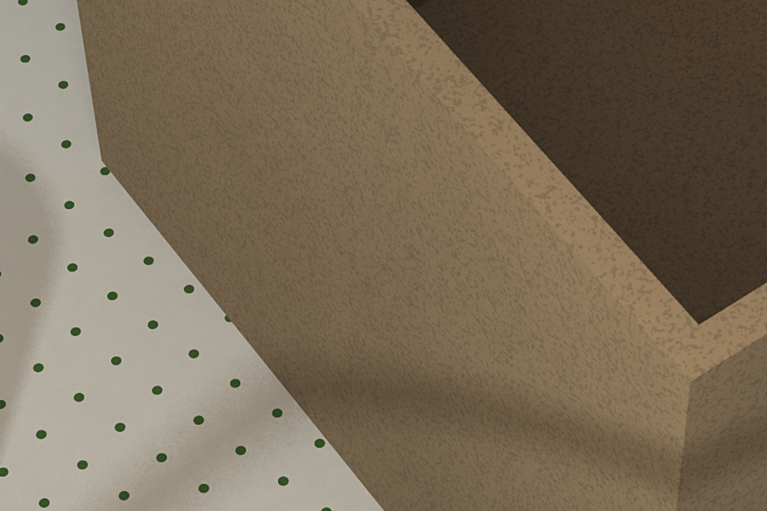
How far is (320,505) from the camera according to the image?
90.5cm

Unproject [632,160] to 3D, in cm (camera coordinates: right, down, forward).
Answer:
(7.3, -2.8, 96.4)

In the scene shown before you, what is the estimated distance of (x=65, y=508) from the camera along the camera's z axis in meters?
0.906

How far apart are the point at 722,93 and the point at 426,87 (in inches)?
11.06

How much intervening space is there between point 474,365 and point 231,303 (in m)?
0.166

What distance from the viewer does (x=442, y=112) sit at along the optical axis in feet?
2.332

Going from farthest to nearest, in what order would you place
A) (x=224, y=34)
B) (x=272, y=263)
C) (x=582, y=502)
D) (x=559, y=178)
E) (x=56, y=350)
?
(x=56, y=350) → (x=272, y=263) → (x=224, y=34) → (x=582, y=502) → (x=559, y=178)

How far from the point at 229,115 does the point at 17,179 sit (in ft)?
0.473

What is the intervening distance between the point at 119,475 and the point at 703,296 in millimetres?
173

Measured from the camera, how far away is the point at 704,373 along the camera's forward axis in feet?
2.195

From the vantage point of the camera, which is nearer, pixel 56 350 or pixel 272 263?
pixel 272 263

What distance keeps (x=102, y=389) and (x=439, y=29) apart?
6.15 inches

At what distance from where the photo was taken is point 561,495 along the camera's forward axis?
771 millimetres

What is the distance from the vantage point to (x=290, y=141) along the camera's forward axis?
0.810 metres

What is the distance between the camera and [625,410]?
70.8cm

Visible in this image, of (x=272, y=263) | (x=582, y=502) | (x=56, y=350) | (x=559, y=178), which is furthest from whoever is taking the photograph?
(x=56, y=350)

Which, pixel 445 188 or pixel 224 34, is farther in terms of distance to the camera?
pixel 224 34

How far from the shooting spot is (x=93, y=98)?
945 millimetres

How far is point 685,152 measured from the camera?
965 millimetres

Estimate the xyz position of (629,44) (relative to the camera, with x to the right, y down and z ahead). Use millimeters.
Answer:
(74, -63, 988)

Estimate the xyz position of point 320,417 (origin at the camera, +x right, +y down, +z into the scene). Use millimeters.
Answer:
(-17, 45, 911)

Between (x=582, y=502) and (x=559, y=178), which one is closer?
(x=559, y=178)

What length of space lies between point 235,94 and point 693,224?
179 mm
